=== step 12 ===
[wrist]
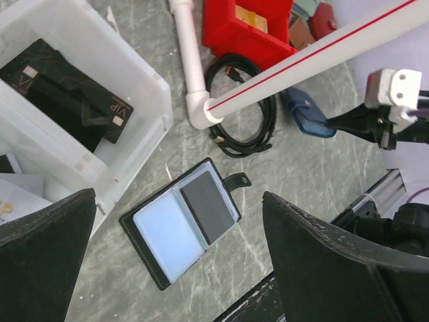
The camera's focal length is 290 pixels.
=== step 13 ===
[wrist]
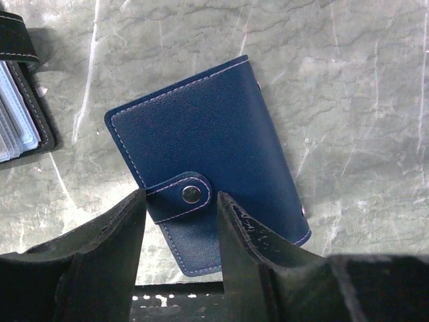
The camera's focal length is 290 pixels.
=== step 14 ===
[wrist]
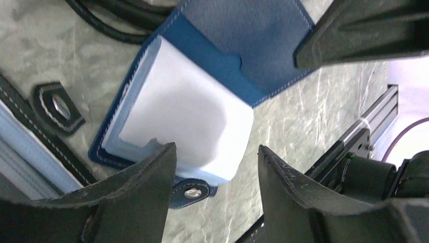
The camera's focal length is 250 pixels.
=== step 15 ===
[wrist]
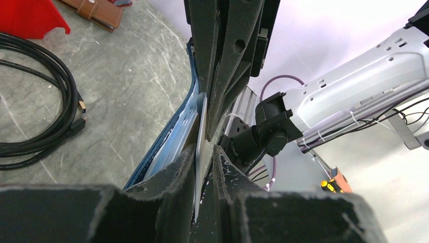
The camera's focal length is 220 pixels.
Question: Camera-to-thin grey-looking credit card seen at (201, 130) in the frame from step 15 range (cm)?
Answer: 16.2 centimetres

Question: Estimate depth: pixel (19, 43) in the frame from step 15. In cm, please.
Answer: 26.4 centimetres

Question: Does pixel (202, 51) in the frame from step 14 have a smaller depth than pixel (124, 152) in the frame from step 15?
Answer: yes

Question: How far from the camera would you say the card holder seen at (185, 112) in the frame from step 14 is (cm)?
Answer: 15.8 centimetres

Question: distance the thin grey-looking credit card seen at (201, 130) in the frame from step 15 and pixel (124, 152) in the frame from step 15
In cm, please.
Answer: 17.9 centimetres

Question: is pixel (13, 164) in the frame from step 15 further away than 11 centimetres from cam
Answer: yes

